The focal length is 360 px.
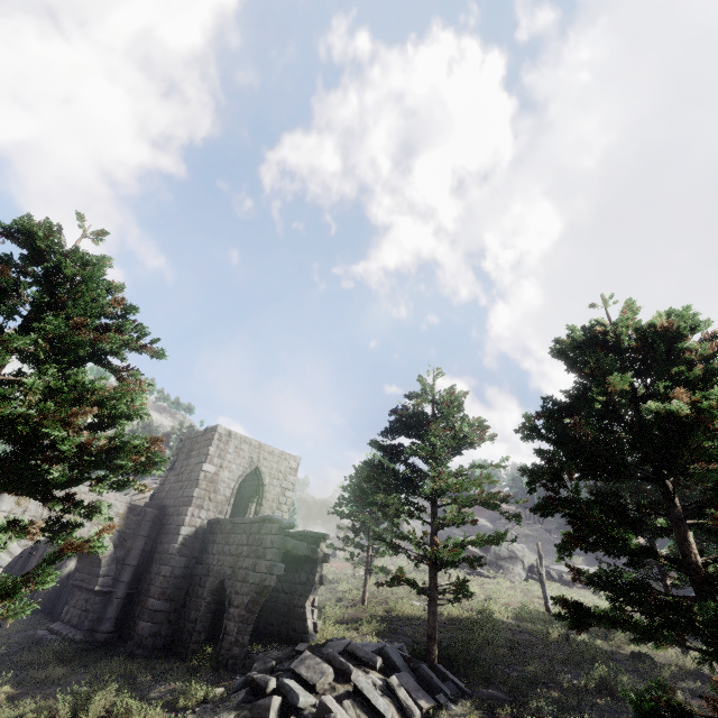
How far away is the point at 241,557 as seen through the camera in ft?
47.9

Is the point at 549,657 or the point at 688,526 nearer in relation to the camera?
the point at 688,526

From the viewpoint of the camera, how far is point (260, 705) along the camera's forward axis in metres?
9.15

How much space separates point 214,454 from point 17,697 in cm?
990

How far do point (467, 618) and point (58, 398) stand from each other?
20.3m

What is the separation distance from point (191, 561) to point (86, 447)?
13.6m

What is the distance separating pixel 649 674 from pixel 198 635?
17961mm

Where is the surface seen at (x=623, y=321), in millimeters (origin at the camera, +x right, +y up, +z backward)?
(5522, 786, -7504)

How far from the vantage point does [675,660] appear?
619 inches

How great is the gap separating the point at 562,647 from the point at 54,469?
2113 centimetres

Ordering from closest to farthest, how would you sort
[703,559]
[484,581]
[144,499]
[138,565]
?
[703,559]
[138,565]
[144,499]
[484,581]

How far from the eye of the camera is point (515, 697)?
34.2ft

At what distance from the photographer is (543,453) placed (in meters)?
6.73

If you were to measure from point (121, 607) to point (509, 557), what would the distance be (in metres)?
37.8

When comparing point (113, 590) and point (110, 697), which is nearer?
point (110, 697)

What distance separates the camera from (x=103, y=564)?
1603 centimetres

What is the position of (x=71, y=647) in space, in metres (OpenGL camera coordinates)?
(-11.09, -11.13, -13.84)

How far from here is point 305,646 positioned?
11.3 meters

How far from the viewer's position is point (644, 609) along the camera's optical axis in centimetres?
529

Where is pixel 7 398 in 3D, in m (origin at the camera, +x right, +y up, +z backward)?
(-4.51, -0.51, -4.61)

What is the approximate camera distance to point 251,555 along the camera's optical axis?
14.2 m

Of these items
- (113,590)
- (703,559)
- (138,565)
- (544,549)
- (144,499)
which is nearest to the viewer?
(703,559)

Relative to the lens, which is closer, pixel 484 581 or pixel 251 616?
pixel 251 616
